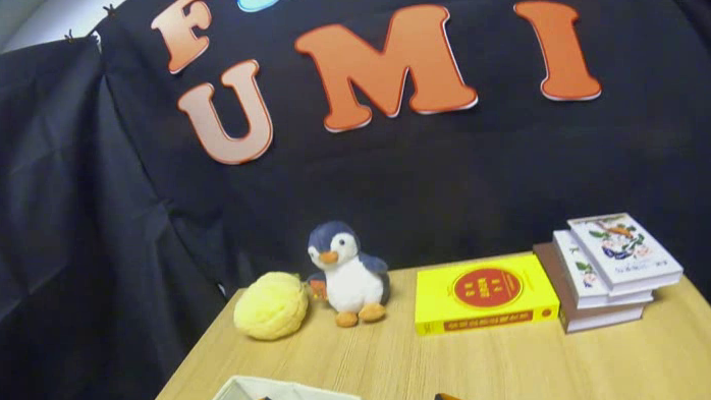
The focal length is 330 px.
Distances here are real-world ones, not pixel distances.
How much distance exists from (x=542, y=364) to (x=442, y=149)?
0.580 meters

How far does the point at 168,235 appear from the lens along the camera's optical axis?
1072 mm

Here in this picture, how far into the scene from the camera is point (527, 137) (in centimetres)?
70.7

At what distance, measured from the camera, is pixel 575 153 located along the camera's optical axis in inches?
26.55

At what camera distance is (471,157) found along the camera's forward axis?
77.2 cm

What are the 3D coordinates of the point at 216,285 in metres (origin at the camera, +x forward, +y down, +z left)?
(1.189, 0.364, 0.548)

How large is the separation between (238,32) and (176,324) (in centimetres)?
112.9

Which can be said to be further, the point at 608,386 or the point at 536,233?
the point at 536,233

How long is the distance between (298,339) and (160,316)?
688mm

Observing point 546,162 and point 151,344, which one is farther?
point 151,344

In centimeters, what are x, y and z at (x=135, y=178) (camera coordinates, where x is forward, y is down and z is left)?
(104.2, -13.4, 79.2)

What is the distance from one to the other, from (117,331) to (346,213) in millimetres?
926

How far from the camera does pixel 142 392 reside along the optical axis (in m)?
0.834

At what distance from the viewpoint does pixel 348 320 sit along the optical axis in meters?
0.635

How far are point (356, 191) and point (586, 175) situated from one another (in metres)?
0.606

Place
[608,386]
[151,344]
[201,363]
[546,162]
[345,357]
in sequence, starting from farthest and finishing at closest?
[151,344] > [546,162] > [201,363] > [345,357] > [608,386]

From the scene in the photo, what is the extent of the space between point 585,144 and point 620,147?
0.106m

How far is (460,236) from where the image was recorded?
85.5cm

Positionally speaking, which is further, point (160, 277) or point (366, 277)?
point (160, 277)

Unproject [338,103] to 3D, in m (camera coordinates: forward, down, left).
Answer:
(0.818, -0.284, 0.040)

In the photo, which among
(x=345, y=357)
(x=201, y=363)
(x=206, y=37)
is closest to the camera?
(x=345, y=357)

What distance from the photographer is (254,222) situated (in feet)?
3.517

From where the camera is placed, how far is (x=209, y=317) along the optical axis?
112.0cm
